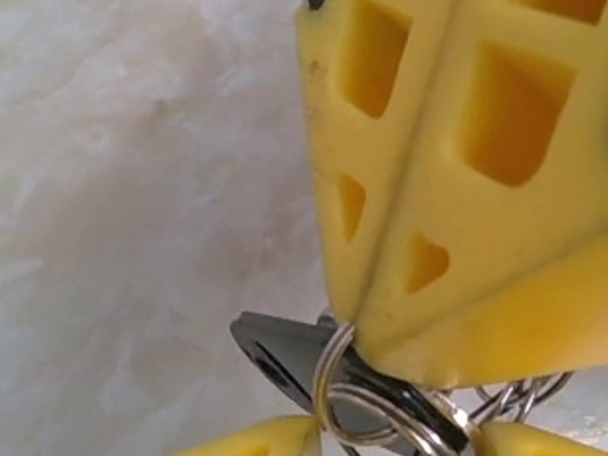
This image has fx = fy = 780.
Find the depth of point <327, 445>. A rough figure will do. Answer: approx. 23 centimetres
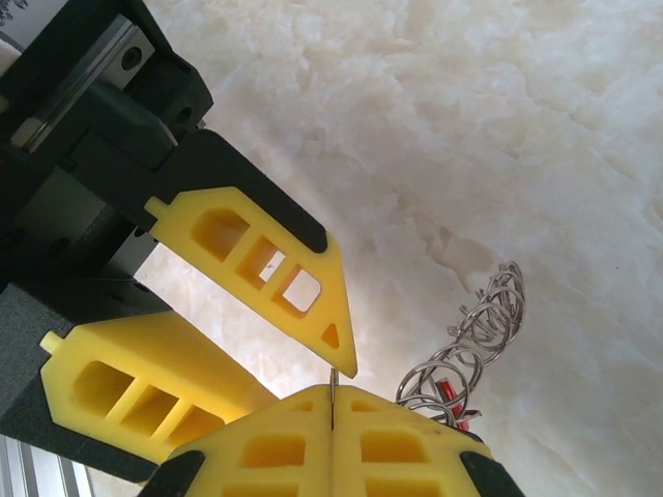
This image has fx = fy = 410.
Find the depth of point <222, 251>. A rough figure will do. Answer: approx. 10 centimetres
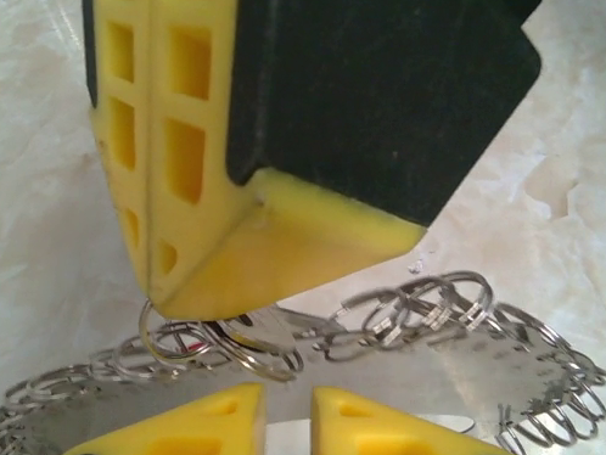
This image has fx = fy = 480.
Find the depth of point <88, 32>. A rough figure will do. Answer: approx. 8 centimetres
